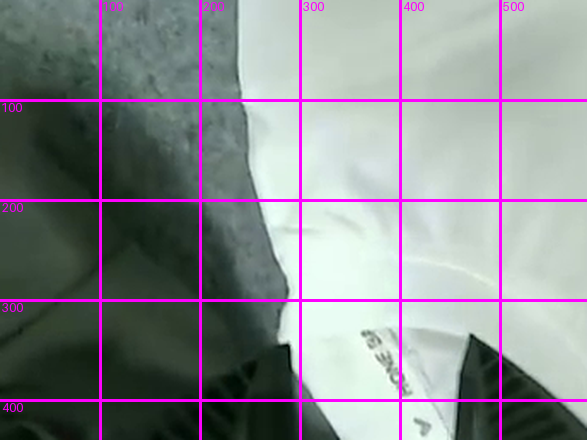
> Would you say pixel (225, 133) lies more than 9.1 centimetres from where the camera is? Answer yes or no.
yes
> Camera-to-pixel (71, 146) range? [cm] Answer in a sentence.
I'd estimate 21.9 centimetres.
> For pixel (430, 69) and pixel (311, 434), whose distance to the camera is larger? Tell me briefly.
Pixel (311, 434).
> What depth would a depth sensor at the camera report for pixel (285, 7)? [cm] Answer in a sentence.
Pixel (285, 7) sits about 20.5 centimetres away.
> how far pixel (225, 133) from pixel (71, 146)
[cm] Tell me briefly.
Around 4.4 centimetres, point to point.
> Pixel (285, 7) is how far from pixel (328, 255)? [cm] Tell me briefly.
Close to 6.6 centimetres.
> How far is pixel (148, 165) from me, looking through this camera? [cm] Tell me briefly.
Looks like 21.7 centimetres.
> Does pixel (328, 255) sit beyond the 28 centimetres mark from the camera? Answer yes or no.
no
